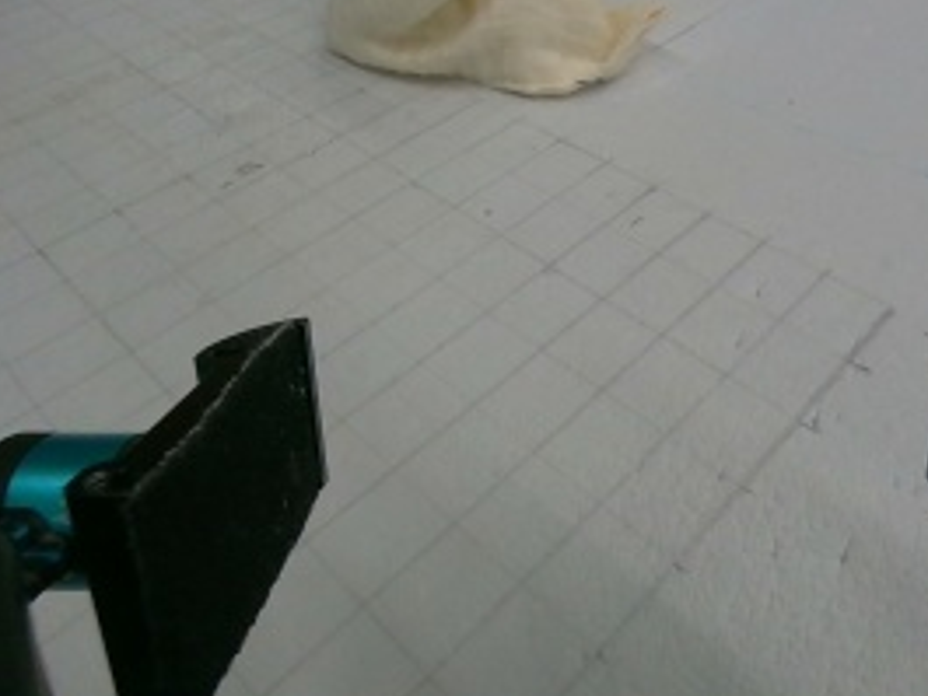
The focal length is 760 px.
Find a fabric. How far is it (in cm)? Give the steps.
Location: (467, 1)
Edges: (330, 1), (600, 1)
Size in pixels = 600 − 330 = 270 px
True size ≈ 9.8 cm
Distance from the camera = focal length × true size ÷ size in pixels = 760 × 9.8 ÷ 270 = 27.6 cm
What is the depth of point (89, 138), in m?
0.26
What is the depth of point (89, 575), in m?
0.06
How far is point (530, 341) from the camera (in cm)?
19.1
